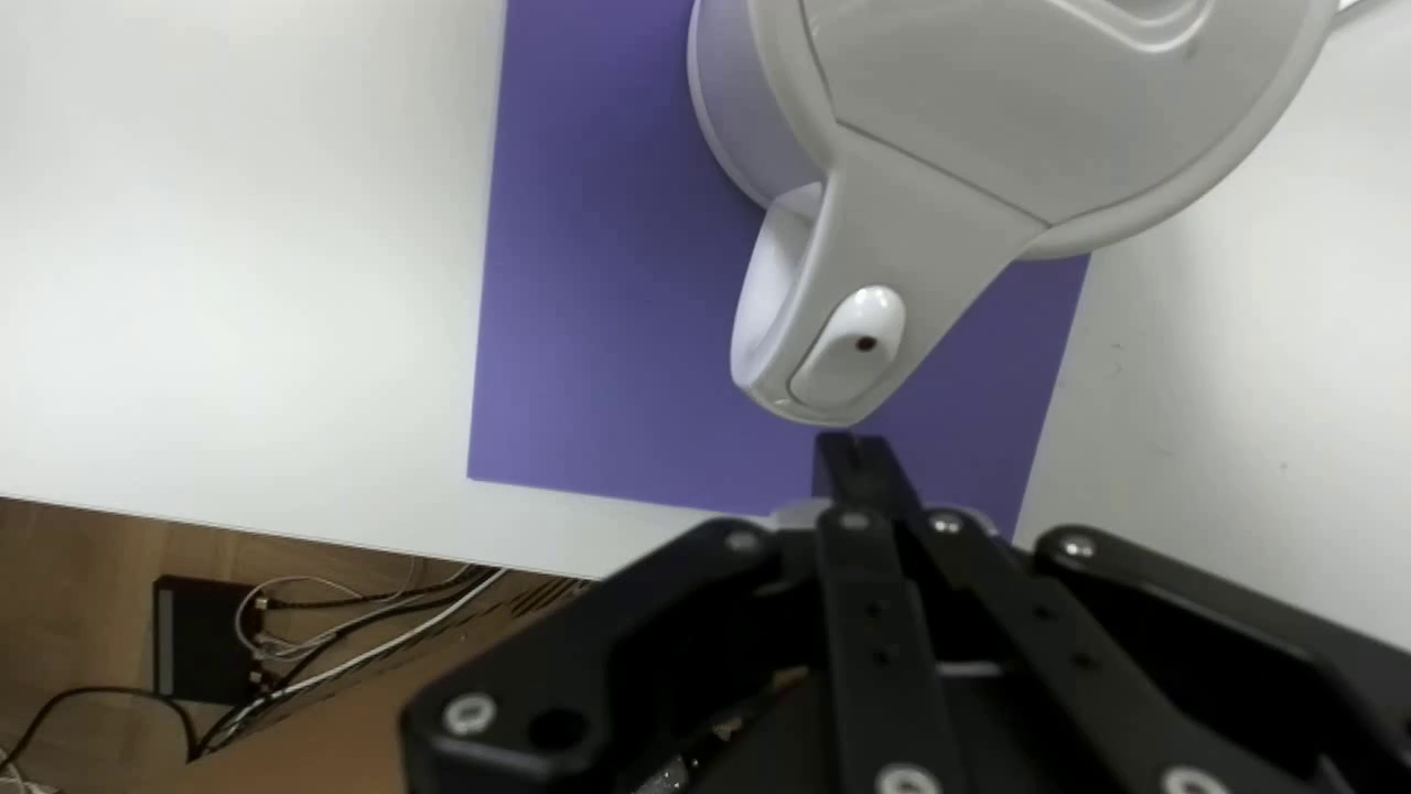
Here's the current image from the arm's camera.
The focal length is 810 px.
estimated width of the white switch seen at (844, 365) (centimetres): 1.8
